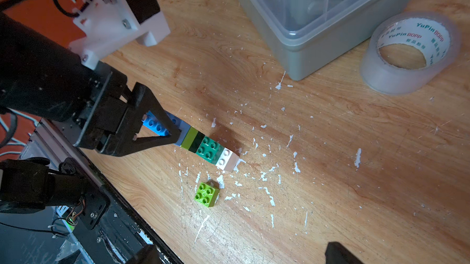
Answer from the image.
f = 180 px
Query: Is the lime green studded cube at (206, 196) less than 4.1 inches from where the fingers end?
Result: no
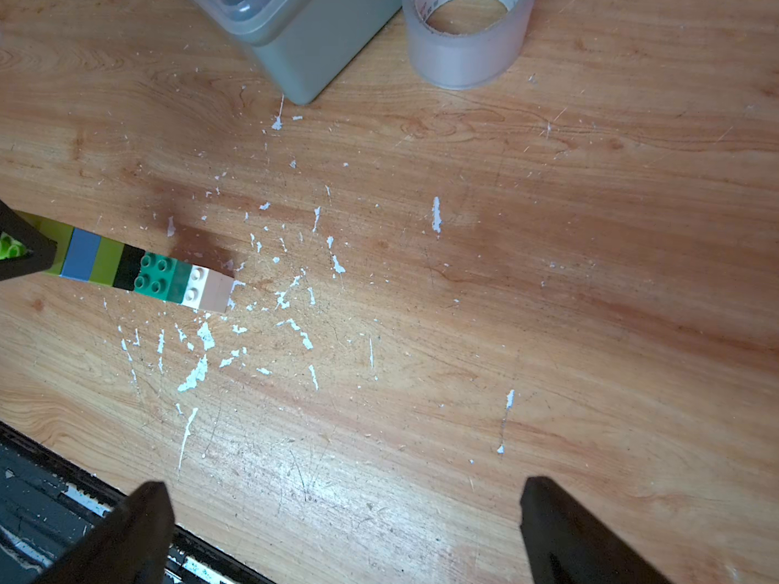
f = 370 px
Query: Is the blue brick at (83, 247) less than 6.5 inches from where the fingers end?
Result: no
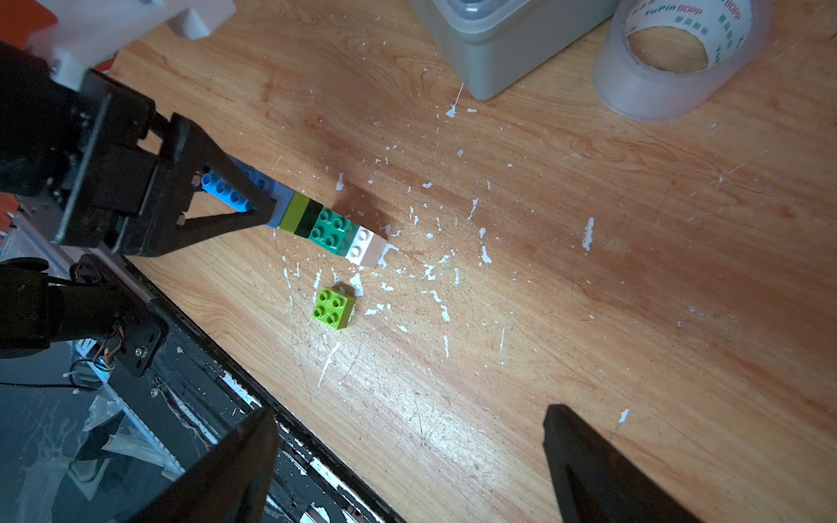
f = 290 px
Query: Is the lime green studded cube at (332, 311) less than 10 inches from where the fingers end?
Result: yes
